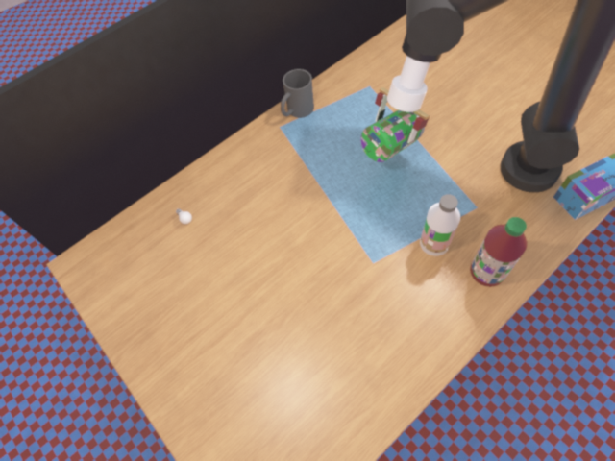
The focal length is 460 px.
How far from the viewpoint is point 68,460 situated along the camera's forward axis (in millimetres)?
1403

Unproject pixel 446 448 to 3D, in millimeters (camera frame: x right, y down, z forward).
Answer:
(403, 635, 1343)

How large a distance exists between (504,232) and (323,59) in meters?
0.924

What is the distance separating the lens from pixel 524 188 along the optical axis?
97.6 cm

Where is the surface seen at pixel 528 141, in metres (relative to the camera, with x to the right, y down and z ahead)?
(0.427, -0.172, 0.894)

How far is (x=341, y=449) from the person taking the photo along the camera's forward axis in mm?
767

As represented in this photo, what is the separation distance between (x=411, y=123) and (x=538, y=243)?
350mm

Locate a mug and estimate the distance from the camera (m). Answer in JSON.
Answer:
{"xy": [298, 97], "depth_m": 1.080}

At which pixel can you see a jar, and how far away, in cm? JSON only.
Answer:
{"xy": [389, 135], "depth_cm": 89.6}

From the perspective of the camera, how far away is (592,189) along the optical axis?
0.889m

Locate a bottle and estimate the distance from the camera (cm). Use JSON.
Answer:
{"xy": [499, 253], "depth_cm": 78.1}

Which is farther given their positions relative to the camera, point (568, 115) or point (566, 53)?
point (568, 115)

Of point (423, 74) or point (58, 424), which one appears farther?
point (58, 424)

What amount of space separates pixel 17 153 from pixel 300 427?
2.618 ft

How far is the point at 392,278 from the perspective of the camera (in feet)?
2.991

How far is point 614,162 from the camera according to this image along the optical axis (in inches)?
36.06

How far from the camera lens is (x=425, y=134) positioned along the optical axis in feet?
3.555

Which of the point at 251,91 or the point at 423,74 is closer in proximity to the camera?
the point at 423,74

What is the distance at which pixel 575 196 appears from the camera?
3.001ft

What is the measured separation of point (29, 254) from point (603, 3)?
1.910 metres
